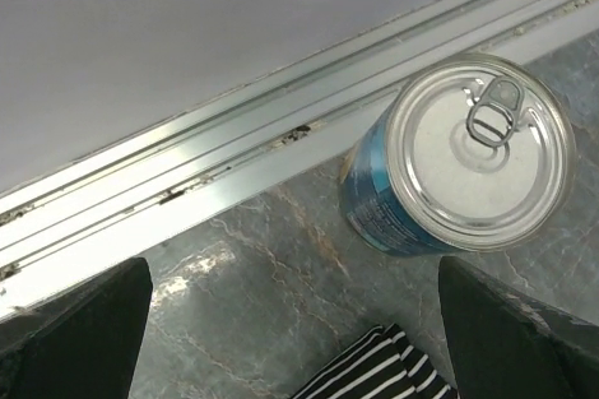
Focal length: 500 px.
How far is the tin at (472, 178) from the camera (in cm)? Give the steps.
Physical size ≈ 8.0 cm
Endpoints: (391, 107), (535, 233)
Size in pixels = √((535 - 391)² + (233 - 107)²) = 191 px
Distance = focal length × physical size / size in pixels = 500 × 8.0 / 191 = 20.9 cm
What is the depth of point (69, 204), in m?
0.331
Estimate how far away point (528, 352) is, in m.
0.091
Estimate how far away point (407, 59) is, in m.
0.353
